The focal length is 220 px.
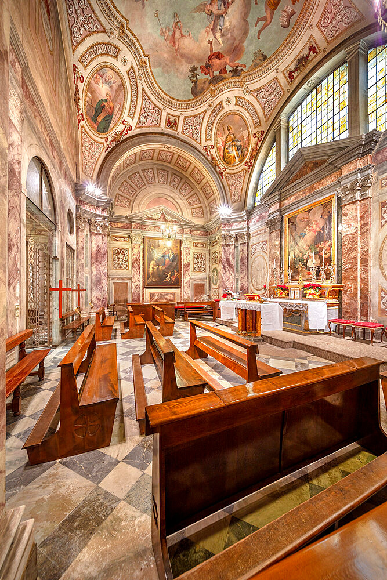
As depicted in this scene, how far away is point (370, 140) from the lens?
581cm

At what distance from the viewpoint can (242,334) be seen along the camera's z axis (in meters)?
6.32

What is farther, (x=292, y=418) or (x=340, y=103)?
(x=340, y=103)

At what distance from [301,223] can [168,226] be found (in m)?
5.54

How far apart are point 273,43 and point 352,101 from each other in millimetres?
3953

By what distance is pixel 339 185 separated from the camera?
6.78 meters

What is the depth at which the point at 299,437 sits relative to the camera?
5.23ft

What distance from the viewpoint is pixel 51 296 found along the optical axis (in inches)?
221

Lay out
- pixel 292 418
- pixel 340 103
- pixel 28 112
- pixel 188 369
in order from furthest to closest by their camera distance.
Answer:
1. pixel 340 103
2. pixel 28 112
3. pixel 188 369
4. pixel 292 418

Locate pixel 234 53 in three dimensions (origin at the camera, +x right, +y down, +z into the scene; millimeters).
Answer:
(1517, -8830, 8273)

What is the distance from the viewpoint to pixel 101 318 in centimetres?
741

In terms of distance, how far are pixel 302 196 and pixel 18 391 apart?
9.46 m

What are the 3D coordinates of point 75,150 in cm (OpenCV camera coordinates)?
(-446, -526, 835)

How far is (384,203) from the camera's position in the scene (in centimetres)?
563

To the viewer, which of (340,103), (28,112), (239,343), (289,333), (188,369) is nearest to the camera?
(188,369)

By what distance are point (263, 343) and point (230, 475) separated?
4.57m

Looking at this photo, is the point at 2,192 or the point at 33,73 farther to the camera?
the point at 33,73

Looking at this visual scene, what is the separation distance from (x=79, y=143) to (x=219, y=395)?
10.5m

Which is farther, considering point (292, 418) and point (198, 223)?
point (198, 223)

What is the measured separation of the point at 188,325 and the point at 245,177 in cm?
823

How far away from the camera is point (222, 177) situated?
11688 millimetres

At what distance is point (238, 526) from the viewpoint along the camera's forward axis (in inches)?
49.7

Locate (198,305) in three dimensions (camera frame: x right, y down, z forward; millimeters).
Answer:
(228, 756, 10898)
